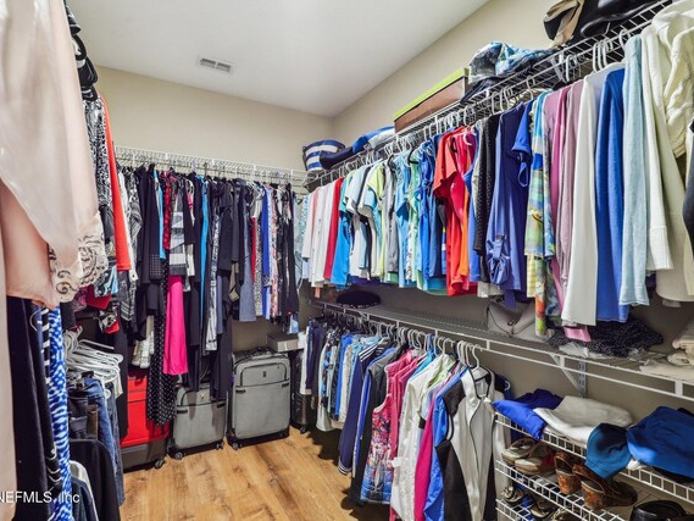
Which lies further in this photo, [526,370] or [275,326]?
[275,326]

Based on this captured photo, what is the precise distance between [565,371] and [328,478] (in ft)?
4.97

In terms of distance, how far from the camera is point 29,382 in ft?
1.76

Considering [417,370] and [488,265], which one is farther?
[417,370]

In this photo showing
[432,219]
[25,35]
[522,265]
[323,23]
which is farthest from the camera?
[323,23]

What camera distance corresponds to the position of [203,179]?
8.19 feet

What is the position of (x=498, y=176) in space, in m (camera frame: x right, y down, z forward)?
(0.56, -0.31, 1.31)

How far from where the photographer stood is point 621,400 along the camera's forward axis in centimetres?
140

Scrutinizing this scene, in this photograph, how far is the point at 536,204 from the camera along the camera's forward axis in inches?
47.1

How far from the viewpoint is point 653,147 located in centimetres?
95

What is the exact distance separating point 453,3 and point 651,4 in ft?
3.90

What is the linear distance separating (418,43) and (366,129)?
80 cm

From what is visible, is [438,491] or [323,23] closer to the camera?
[438,491]

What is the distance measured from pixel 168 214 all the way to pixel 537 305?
218 centimetres

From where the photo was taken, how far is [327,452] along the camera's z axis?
97.5 inches

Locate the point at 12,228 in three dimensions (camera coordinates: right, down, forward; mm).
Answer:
(-469, -45, 474)

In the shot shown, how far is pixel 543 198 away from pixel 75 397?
70.0 inches

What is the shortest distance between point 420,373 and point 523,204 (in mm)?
886

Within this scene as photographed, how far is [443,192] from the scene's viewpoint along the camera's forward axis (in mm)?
1571

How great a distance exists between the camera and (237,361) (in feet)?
8.46

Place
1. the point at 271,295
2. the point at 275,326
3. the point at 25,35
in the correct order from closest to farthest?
1. the point at 25,35
2. the point at 271,295
3. the point at 275,326

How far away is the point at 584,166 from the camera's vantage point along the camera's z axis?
1077 millimetres

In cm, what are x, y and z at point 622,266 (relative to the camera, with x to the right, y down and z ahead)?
(75, 2, 98)
